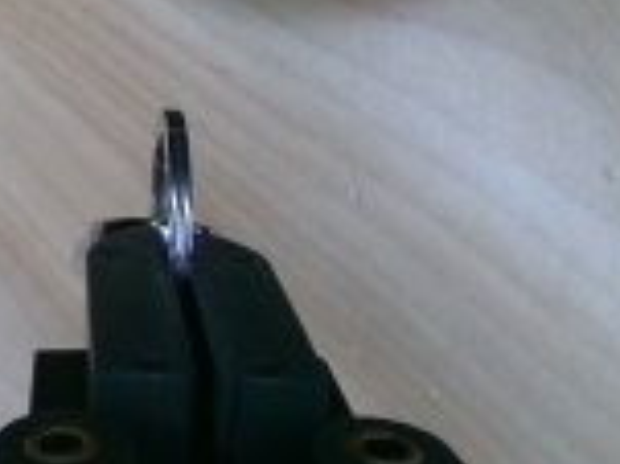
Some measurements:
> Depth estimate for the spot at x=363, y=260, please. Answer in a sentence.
The z-distance from the camera to the spot at x=363, y=260 is 8.3 inches.
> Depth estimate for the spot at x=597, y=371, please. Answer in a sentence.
The z-distance from the camera to the spot at x=597, y=371 is 8.6 inches.
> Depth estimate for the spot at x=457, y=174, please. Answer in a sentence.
The z-distance from the camera to the spot at x=457, y=174 is 8.5 inches.
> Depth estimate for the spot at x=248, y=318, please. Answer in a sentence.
The z-distance from the camera to the spot at x=248, y=318 is 3.6 inches.
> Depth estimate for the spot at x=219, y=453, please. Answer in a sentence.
The z-distance from the camera to the spot at x=219, y=453 is 3.1 inches.
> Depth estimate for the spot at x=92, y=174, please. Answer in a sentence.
The z-distance from the camera to the spot at x=92, y=174 is 7.9 inches.
